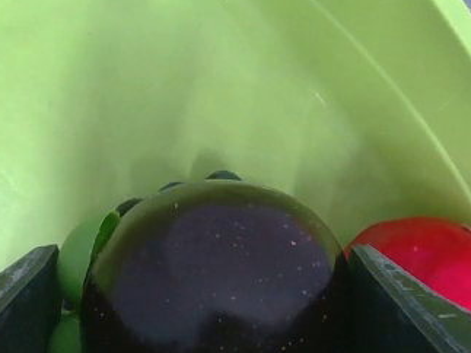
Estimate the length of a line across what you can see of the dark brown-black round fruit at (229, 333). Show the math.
Actual span ≈ 5.3 cm
Edges: (82, 340), (349, 328)
Apparent span = √((349 − 82)² + (340 − 328)²) = 267 px
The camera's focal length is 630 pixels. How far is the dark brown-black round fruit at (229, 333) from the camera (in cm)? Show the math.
Distance = focal length × actual span ÷ apparent span = 630 × 5.3 ÷ 267 = 12.5 cm
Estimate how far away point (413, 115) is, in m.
0.228
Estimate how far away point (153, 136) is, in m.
0.243
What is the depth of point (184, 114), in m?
0.245
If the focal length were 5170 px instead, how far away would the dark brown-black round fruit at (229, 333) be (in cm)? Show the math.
Distance = focal length × actual span ÷ apparent span = 5170 × 5.3 ÷ 267 = 102.6 cm
